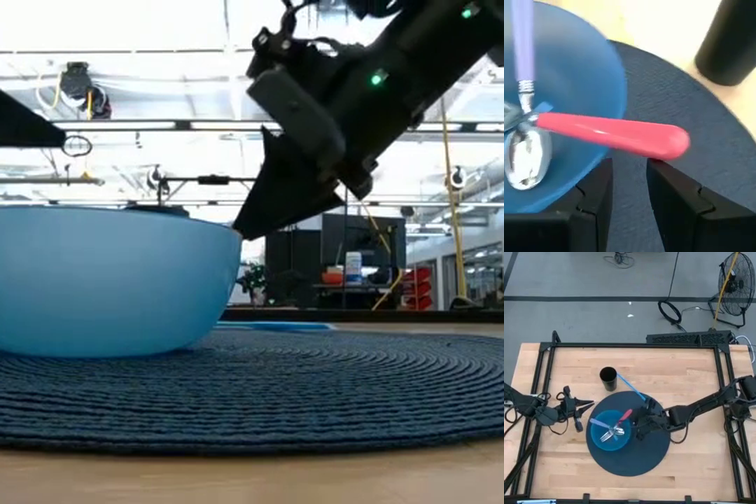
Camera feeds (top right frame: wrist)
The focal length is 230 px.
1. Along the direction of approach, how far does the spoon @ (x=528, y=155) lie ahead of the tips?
1.9 in.
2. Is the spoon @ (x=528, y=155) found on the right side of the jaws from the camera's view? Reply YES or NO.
NO.
